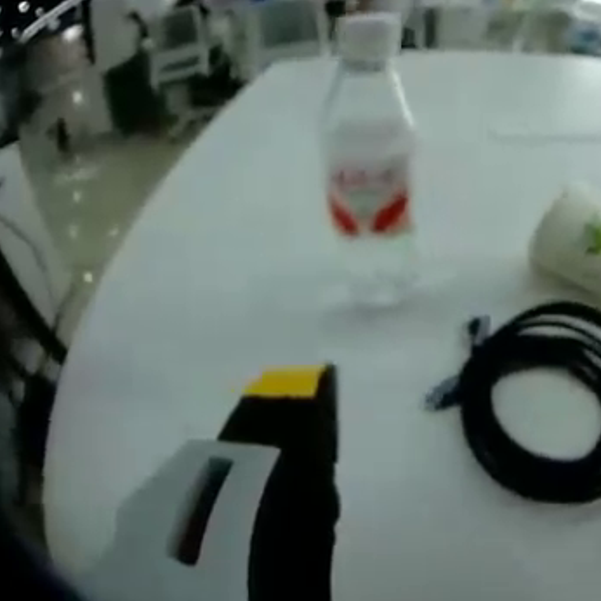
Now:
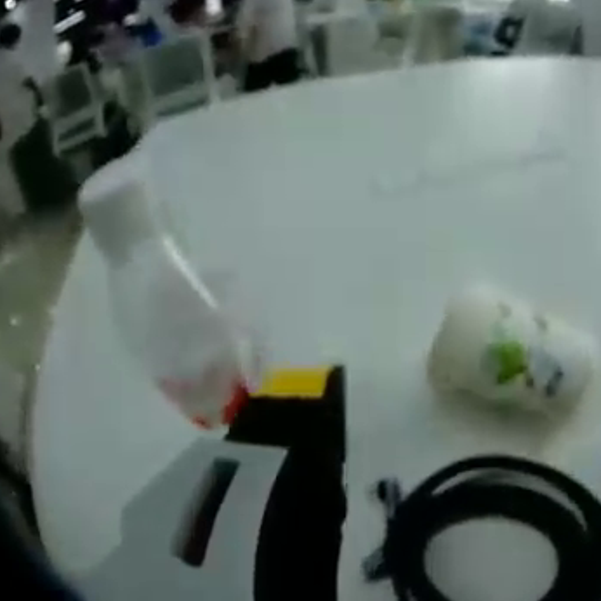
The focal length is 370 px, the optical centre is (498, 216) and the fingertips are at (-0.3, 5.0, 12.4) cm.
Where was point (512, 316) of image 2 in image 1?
out of view
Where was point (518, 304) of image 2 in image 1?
out of view
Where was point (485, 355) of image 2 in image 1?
[582, 230]
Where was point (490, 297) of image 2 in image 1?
[589, 198]
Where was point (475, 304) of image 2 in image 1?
[579, 197]
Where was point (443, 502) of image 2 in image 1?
[522, 346]
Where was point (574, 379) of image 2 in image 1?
out of view
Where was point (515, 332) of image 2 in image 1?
out of view
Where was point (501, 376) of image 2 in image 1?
[590, 248]
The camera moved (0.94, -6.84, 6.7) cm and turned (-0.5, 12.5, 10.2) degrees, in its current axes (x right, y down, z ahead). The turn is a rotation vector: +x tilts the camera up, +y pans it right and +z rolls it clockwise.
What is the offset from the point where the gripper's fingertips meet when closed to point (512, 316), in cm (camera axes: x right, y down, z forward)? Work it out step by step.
Same point in image 1: out of view, so can't triangulate
Depth by eye ≈ 18.9 cm
Right of the camera = (x − centre x) × depth ÷ focal length = (512 − 498) × 18.9 ÷ 370 = 0.7 cm
Down from the camera = (y − centre y) × depth ÷ focal length = (316 − 216) × 18.9 ÷ 370 = 5.1 cm
From the fingertips = (right, down, depth) − fingertips = (0.7, 5.1, 18.9) − (-0.3, 5.0, 12.4) = (1.0, 0.1, 6.5) cm
If I closed now, would that point be between the fingertips? no
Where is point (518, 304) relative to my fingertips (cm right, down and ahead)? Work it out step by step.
Same point in image 1: out of view, so can't triangulate
Depth by eye ≈ 19.9 cm
Right of the camera = (x − centre x) × depth ÷ focal length = (518 − 498) × 19.9 ÷ 370 = 1.1 cm
Down from the camera = (y − centre y) × depth ÷ focal length = (304 − 216) × 19.9 ÷ 370 = 4.7 cm
From the fingertips = (right, down, depth) − fingertips = (1.1, 4.7, 19.9) − (-0.3, 5.0, 12.4) = (1.4, -0.3, 7.5) cm
If I closed now, would that point be between the fingertips? no
